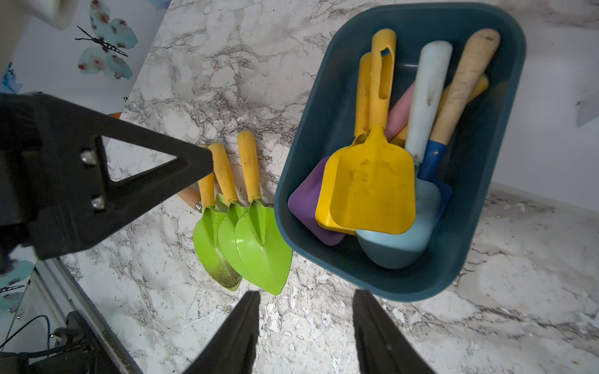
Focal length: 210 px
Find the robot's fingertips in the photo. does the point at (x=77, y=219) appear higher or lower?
higher

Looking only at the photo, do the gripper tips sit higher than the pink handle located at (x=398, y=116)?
no

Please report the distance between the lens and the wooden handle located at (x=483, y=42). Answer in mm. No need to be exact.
169 millimetres

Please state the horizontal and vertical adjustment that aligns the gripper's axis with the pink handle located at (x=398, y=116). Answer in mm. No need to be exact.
99 millimetres right / 51 millimetres up

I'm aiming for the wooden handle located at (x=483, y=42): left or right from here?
right

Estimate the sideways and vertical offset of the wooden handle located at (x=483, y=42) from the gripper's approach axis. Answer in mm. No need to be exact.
146 millimetres right / 109 millimetres up

